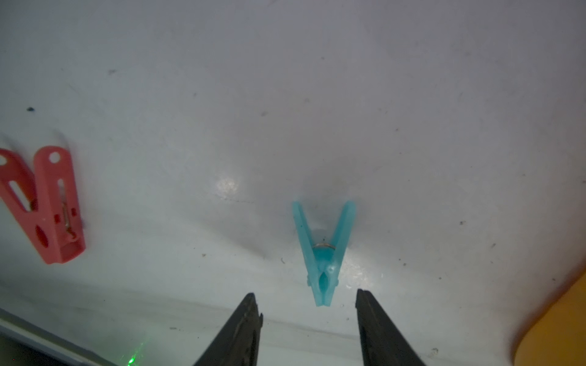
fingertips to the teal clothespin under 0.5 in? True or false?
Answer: false
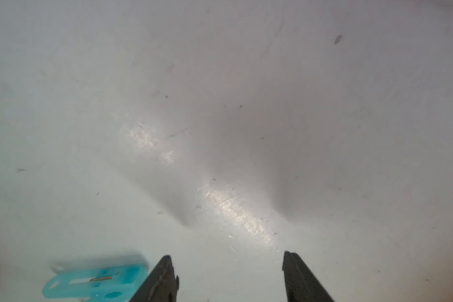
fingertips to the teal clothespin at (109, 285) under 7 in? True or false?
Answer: true
